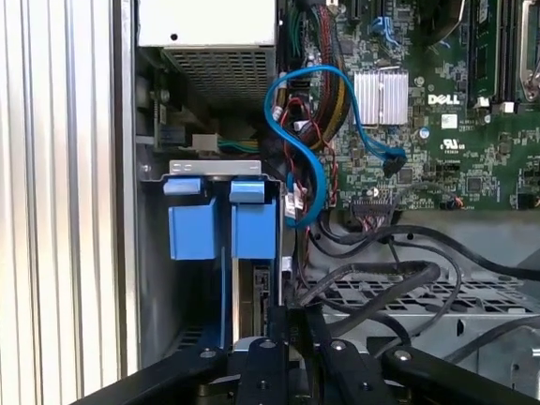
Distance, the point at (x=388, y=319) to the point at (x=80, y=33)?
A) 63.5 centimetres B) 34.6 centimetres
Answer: B) 34.6 centimetres
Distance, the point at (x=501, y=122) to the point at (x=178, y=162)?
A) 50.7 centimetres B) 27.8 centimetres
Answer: B) 27.8 centimetres
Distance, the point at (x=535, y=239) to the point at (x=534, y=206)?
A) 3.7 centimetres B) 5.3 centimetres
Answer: A) 3.7 centimetres
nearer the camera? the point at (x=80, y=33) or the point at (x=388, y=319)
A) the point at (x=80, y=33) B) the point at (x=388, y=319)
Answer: B) the point at (x=388, y=319)
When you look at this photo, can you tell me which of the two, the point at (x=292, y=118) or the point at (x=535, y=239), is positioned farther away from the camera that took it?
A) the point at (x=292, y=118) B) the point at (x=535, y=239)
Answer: B) the point at (x=535, y=239)
